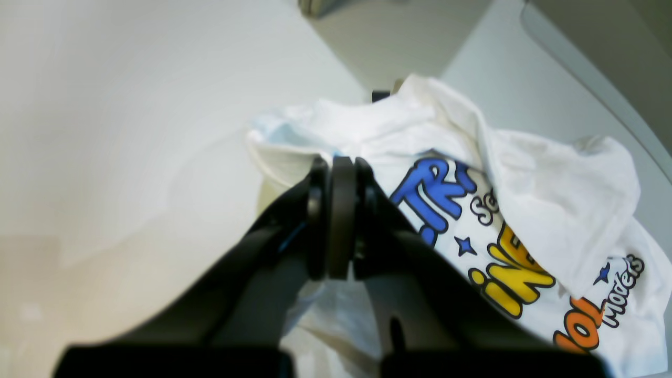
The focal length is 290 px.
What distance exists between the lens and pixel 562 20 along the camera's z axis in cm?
46.7

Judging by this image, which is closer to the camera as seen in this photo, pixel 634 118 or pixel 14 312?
pixel 14 312

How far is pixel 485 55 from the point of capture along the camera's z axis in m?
0.38

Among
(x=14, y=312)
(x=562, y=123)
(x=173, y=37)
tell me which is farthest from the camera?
(x=562, y=123)

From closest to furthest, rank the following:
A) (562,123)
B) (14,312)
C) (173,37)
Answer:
(14,312), (173,37), (562,123)

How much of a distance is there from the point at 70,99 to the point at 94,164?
55 mm

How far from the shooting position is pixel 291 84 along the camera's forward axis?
0.27 metres

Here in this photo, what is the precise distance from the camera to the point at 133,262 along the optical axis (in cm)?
19.5

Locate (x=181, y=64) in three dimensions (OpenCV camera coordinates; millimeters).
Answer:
(-138, -110, 244)

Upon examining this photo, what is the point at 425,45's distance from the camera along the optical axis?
34.7cm

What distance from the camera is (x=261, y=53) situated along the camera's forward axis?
0.27 m

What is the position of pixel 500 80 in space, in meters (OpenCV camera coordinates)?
(0.211, -0.149, 0.376)

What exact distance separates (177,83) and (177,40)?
4.3 centimetres

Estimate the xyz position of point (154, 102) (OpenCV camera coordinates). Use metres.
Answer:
(-0.152, -0.072, 0.229)

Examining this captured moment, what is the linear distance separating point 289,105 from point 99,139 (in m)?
0.15

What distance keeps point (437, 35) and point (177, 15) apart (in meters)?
0.29

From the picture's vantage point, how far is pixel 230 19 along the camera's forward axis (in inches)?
10.65

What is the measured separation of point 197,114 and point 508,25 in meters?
0.45

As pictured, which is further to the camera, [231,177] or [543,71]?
[543,71]

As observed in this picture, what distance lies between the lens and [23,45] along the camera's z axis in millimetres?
209

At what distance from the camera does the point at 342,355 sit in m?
0.22

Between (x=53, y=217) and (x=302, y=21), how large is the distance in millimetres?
270

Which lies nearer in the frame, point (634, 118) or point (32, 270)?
point (32, 270)
